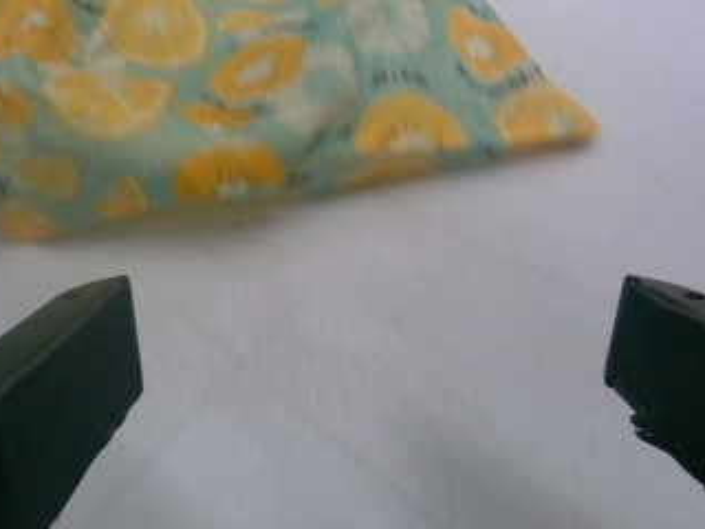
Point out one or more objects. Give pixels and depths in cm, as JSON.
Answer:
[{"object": "cloth", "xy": [192, 109], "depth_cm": 20.4}]

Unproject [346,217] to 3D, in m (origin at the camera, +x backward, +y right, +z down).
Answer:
(-0.204, -0.003, -0.020)

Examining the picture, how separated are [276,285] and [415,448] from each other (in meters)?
0.080

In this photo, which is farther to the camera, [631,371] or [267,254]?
[267,254]

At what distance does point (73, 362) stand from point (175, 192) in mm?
133

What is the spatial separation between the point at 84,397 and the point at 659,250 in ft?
0.622

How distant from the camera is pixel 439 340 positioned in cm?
16.4

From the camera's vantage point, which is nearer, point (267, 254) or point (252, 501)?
point (252, 501)

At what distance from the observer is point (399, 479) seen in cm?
14.5

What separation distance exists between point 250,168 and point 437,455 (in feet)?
0.412

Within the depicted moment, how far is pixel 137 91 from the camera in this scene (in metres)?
0.206

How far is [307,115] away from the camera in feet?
0.650

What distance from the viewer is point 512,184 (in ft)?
0.678

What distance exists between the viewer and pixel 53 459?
6.4 cm

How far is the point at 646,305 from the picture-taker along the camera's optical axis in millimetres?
86

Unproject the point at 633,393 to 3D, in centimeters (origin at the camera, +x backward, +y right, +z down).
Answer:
(-9.0, 5.2, 2.4)

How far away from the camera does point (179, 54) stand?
0.719 feet

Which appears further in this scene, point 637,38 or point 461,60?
point 637,38
